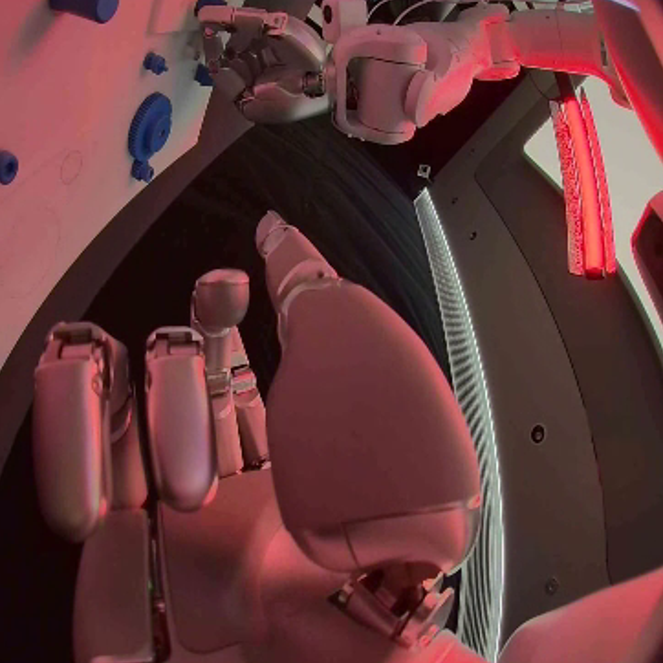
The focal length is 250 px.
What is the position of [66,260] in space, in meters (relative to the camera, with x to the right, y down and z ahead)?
(-0.245, -0.054, 0.140)

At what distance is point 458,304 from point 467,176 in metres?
1.41

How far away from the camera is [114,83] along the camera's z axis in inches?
3.95

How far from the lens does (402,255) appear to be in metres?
1.87

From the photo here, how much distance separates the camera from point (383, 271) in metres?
1.50

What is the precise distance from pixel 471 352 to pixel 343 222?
3.925 feet

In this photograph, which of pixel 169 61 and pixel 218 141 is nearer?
pixel 169 61

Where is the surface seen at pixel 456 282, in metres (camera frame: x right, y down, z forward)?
(1.120, -0.331, 2.073)

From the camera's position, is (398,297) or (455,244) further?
(455,244)

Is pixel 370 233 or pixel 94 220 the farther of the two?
pixel 370 233

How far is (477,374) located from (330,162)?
1589mm

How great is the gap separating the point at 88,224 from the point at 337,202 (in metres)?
1.43

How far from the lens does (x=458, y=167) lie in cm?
267.1

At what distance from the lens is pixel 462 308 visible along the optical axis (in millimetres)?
1921

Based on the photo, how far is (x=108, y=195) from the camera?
0.17m

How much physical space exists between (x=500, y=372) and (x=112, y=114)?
1.89 meters

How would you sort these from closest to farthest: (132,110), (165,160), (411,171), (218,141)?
1. (132,110)
2. (165,160)
3. (218,141)
4. (411,171)

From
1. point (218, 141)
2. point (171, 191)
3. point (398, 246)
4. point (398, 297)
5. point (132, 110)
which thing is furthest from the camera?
point (398, 246)

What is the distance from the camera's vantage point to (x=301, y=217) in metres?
1.08

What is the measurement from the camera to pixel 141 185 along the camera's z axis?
0.23 m

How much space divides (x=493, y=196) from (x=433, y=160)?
4.017 feet

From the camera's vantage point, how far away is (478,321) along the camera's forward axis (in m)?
1.74

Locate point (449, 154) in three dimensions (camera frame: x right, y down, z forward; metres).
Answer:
(1.653, -1.839, 2.858)
